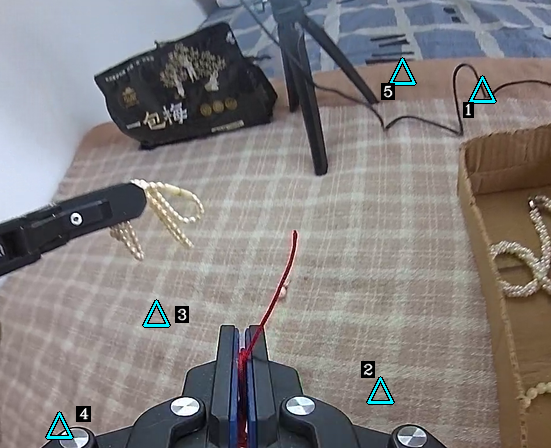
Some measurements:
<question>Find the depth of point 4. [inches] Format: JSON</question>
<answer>{"result_in": 10.9}</answer>
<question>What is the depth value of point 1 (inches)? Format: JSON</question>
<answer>{"result_in": 14.0}</answer>
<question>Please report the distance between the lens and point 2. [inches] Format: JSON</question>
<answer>{"result_in": 8.7}</answer>
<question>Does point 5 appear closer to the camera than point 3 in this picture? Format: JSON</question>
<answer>{"result": false}</answer>
